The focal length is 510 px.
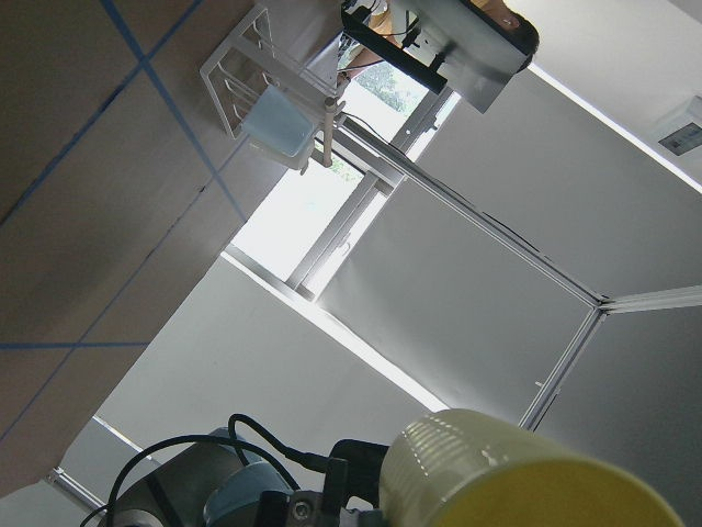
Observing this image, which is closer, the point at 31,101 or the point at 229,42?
the point at 31,101

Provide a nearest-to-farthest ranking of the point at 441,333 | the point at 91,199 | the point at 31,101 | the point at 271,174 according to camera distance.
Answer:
the point at 31,101
the point at 91,199
the point at 271,174
the point at 441,333

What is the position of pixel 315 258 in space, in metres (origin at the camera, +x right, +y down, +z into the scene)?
(-0.195, -0.043, 2.740)

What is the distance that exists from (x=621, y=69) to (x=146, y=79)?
2392mm

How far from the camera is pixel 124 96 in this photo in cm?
58.6

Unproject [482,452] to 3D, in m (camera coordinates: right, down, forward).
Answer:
(0.053, 0.075, 0.207)

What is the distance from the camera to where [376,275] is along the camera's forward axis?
258.7 cm

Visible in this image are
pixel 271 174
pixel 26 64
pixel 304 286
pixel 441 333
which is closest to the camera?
pixel 26 64

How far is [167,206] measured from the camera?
34.45 inches

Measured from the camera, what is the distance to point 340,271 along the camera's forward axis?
2594 mm

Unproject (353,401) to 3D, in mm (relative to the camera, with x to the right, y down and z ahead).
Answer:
(10, 646, 2447)

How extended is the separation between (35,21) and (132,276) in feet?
1.89

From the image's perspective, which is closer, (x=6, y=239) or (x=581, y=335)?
(x=6, y=239)

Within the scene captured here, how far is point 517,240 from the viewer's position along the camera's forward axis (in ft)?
4.50

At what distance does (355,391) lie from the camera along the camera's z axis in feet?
8.05

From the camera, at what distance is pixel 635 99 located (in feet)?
8.02

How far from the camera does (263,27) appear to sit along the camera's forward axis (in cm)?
76.8

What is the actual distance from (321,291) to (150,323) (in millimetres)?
1421

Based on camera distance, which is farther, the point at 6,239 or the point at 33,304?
the point at 33,304

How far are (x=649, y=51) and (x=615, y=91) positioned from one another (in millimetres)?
337

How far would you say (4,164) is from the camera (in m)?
0.49

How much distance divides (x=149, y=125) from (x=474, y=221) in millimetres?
944

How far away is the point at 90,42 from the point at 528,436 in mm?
513
